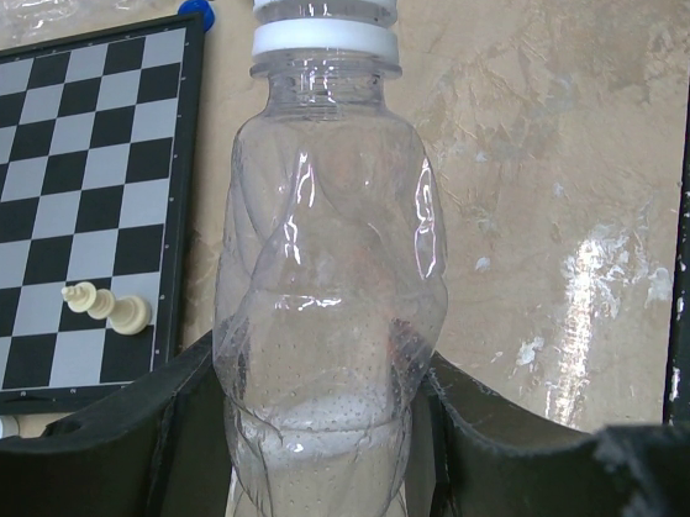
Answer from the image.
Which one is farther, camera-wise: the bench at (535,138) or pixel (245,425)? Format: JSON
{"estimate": "bench at (535,138)"}
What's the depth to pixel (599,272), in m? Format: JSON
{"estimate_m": 0.286}
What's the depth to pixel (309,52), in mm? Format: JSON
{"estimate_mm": 88}
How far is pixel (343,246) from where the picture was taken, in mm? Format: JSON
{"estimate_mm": 88}
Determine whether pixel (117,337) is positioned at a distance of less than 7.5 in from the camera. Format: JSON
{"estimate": false}
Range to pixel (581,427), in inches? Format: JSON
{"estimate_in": 10.2}
